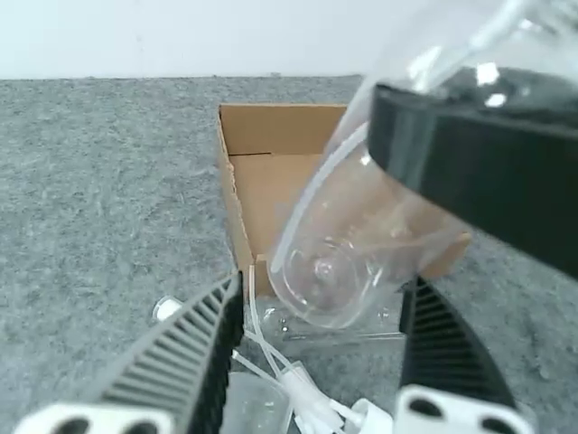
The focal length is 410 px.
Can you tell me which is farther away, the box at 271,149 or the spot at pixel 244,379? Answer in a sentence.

Looking at the box at 271,149 and the spot at pixel 244,379, the one further back is the box at 271,149.

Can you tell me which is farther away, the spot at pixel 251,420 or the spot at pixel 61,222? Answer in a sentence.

Looking at the spot at pixel 251,420 and the spot at pixel 61,222, the one further back is the spot at pixel 61,222.

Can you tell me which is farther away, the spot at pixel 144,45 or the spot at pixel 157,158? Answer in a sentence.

Looking at the spot at pixel 144,45 and the spot at pixel 157,158, the one further back is the spot at pixel 144,45.

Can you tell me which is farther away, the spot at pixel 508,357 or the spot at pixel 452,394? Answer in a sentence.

Looking at the spot at pixel 508,357 and the spot at pixel 452,394, the one further back is the spot at pixel 508,357.

